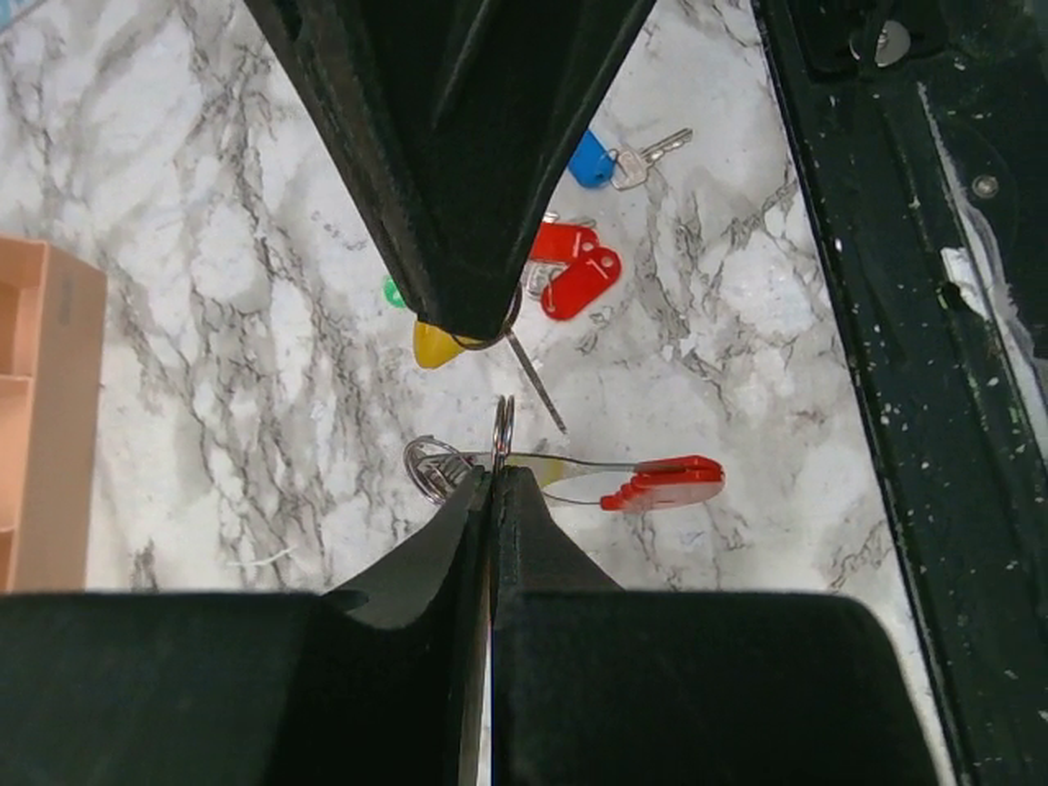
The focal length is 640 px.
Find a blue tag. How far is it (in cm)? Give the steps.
Position in the image: (591, 164)
Opposite edges: (575, 178), (605, 148)
Size in the image = sqrt((605 - 575)^2 + (178 - 148)^2) = 42 px
Real size: about 2.3 cm
Distance = focal length * real size / size in the image = 640 * 2.3 / 42 = 35.0 cm
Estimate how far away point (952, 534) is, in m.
0.283
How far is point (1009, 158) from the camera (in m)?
0.318
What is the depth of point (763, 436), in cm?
30.7
